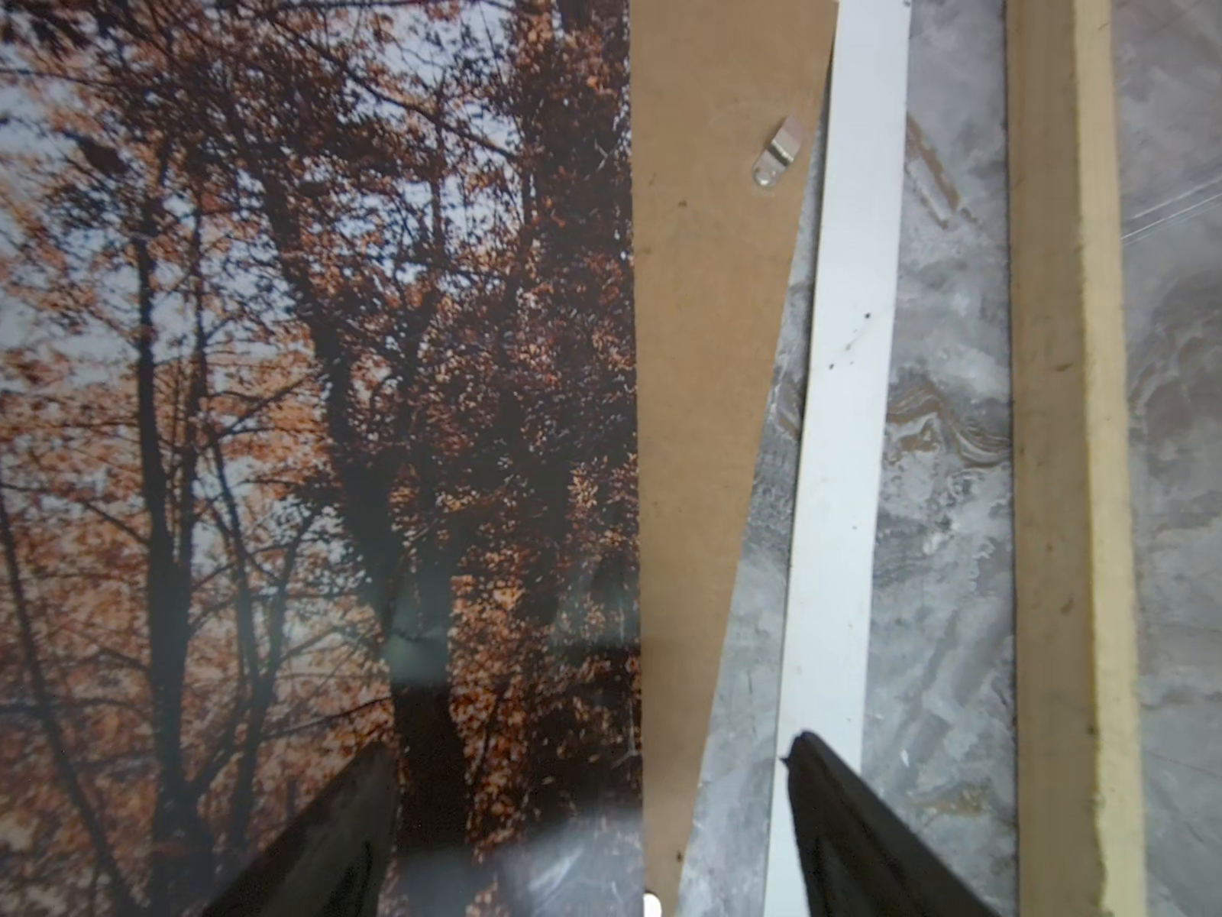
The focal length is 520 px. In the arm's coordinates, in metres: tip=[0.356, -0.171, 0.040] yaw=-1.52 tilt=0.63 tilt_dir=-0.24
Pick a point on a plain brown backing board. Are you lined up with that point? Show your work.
Plain brown backing board: at (729, 62)
Going straight down, the gripper lands at: (566, 727)
Gap right in the picture ≈ 0.046 m
Gap up in the picture ≈ 0.162 m
Picture right, in the arm's axes = (cos(yaw), sin(yaw)) = (cos(-1.52), sin(-1.52)) = (0.051, -0.999)
Picture up, in the arm's axes = (-sin(yaw), cos(yaw)) = (0.999, 0.051)
Move = gap right × picture right + gap up × picture up = 0.046 × (0.051, -0.999) + 0.162 × (0.999, 0.051) = (0.164, -0.038) m
Goal = tip + move = (0.356, -0.171) + (0.164, -0.038) = (0.520, -0.209) m
Length of the move = √(0.164² + (-0.038)²) = 0.168 m
Lined up (within 0.02 m)? 0.168 ≥ 0.02, so no
